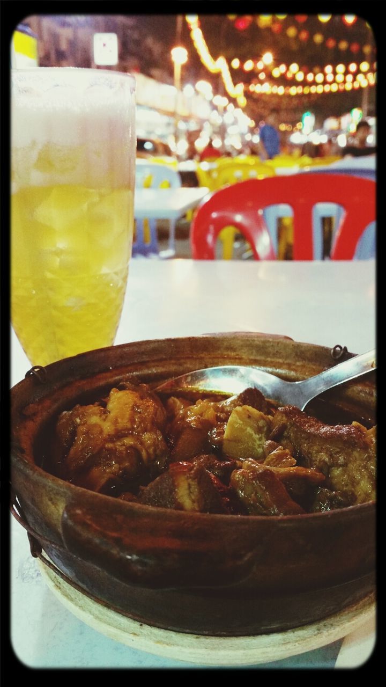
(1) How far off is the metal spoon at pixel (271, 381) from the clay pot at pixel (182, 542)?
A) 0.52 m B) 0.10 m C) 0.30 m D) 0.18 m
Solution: D
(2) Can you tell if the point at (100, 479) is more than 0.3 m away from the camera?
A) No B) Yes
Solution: B
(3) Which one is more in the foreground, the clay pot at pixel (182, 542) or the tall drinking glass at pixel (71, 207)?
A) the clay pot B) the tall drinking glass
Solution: A
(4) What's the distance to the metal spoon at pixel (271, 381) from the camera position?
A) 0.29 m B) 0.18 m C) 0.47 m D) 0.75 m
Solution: C
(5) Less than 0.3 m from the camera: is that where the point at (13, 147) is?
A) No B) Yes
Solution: A
